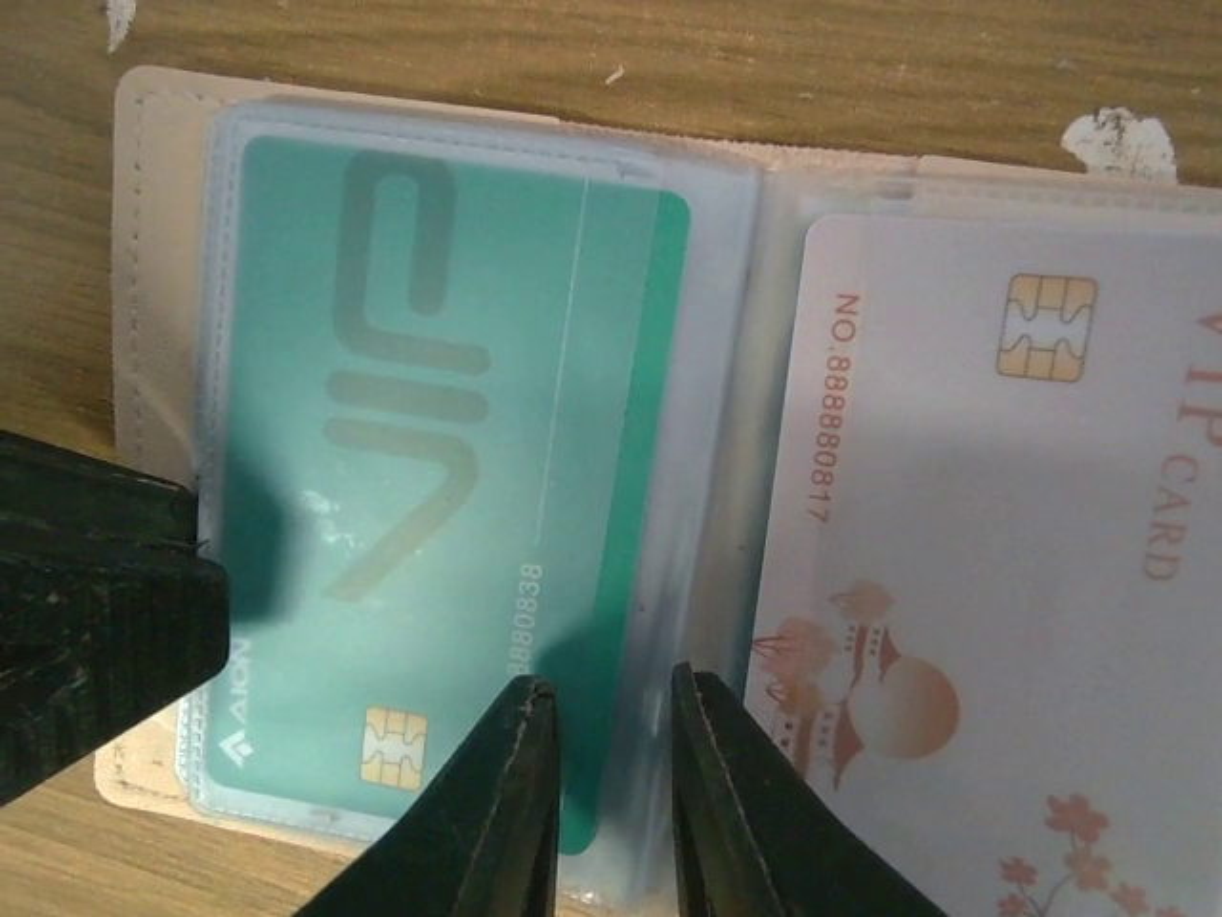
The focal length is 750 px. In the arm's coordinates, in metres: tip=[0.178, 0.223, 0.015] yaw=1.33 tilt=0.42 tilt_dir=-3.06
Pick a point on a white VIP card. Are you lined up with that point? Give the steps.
White VIP card: pixel (986, 650)
Where the gripper would land: (617, 718)
Offset right in the picture ≈ 0.043 m
Offset up in the picture ≈ 0.012 m
Picture right, in the arm's axes = (cos(yaw), sin(yaw)) = (cos(1.33), sin(1.33)) = (0.238, 0.971)
Picture up, in the arm's axes = (-sin(yaw), cos(yaw)) = (-0.971, 0.238)
Move = offset right × picture right + offset up × picture up = 0.043 × (0.238, 0.971) + 0.012 × (-0.971, 0.238) = (-0.001, 0.045) m
New position = tip + move = (0.178, 0.223) + (-0.001, 0.045) = (0.177, 0.268) m
Length of the move = √((-0.001)² + 0.045²) = 0.045 m
Lined up (within 0.02 m)? 0.045 ≥ 0.02, so no
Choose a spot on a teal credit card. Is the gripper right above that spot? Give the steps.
Teal credit card: pixel (443, 329)
Where the gripper would land: (617, 718)
Offset right in the picture ≈ -0.019 m
Offset up in the picture ≈ 0.050 m
Picture right, in the arm's axes = (cos(yaw), sin(yaw)) = (cos(1.33), sin(1.33)) = (0.238, 0.971)
Picture up, in the arm's axes = (-sin(yaw), cos(yaw)) = (-0.971, 0.238)
Move = offset right × picture right + offset up × picture up = -0.019 × (0.238, 0.971) + 0.050 × (-0.971, 0.238) = (-0.053, -0.007) m
New position = tip + move = (0.178, 0.223) + (-0.053, -0.007) = (0.125, 0.216) m
Length of the move = √((-0.053)² + (-0.007)²) = 0.053 m
Lined up (within 0.02 m)? 0.053 ≥ 0.02, so no
